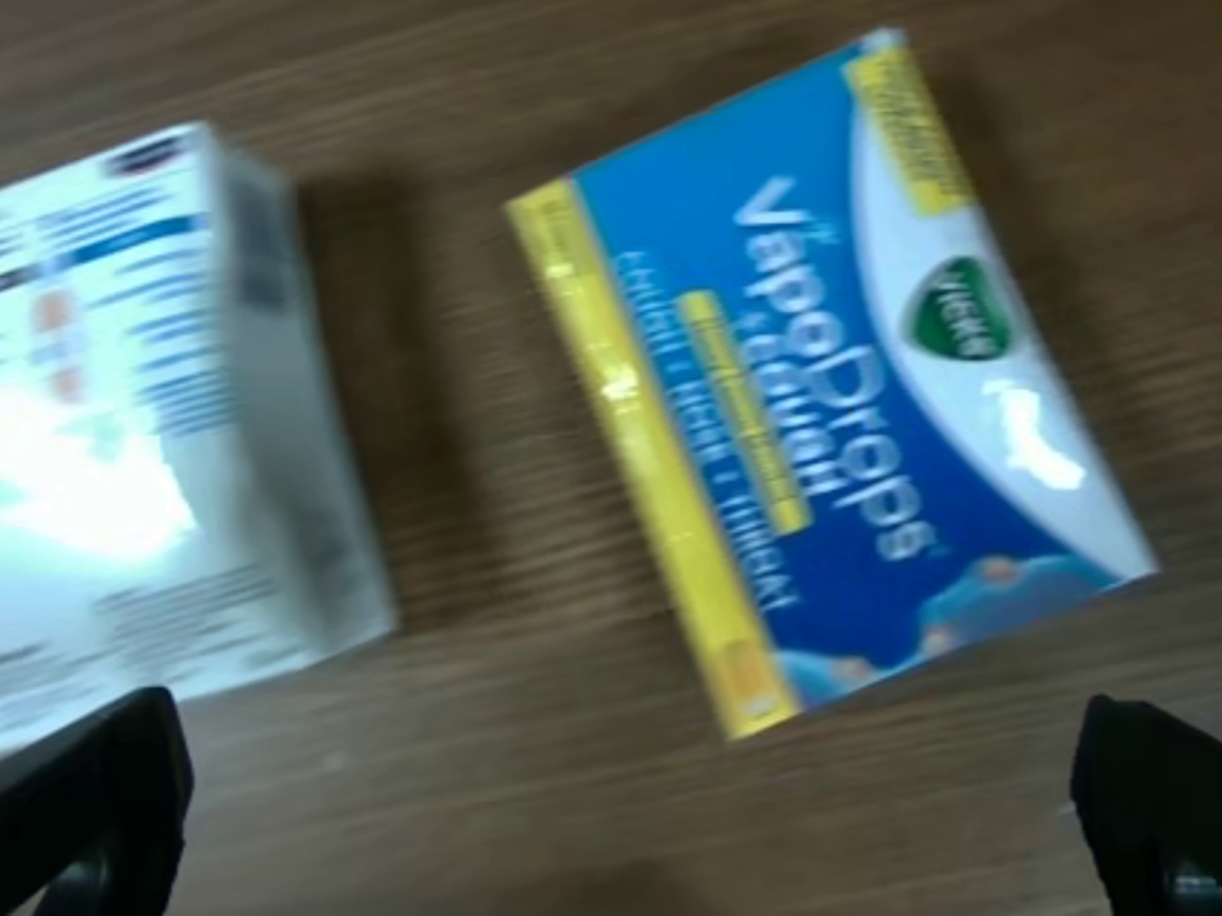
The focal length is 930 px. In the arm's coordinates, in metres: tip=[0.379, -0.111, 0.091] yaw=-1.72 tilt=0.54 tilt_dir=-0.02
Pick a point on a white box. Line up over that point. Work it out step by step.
White box: pixel (87, 339)
Going straight down, the gripper lands at: (689, 630)
Offset right in the picture ≈ -0.113 m
Offset up in the picture ≈ 0.054 m
Picture right, in the arm's axes = (cos(yaw), sin(yaw)) = (cos(-1.72), sin(-1.72)) = (-0.149, -0.989)
Picture up, in the arm's axes = (-sin(yaw), cos(yaw)) = (0.989, -0.149)
Move = offset right · picture right + offset up · picture up = -0.113 · (-0.149, -0.989) + 0.054 · (0.989, -0.149) = (0.070, 0.104) m
Target = tip + move = (0.379, -0.111) + (0.070, 0.104) = (0.449, -0.007) m
Distance to move = √(0.070² + 0.104²) = 0.125 m
Lined up before moving (within 0.02 m)? 0.125 ≥ 0.02, so no
